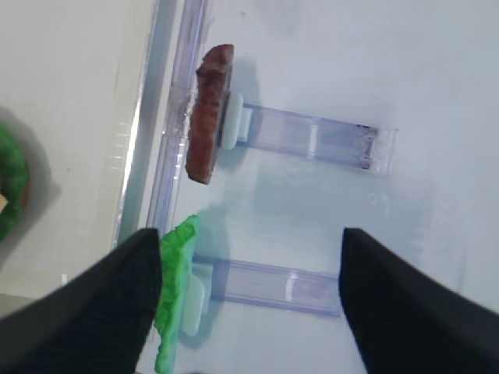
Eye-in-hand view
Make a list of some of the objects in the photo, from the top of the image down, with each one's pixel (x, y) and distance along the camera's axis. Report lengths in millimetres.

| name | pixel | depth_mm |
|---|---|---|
| brown toy meat slice | [214, 75] | 206 |
| green toy vegetable | [13, 171] | 275 |
| clear plastic tray | [276, 207] | 310 |
| green toy vegetable | [178, 246] | 234 |

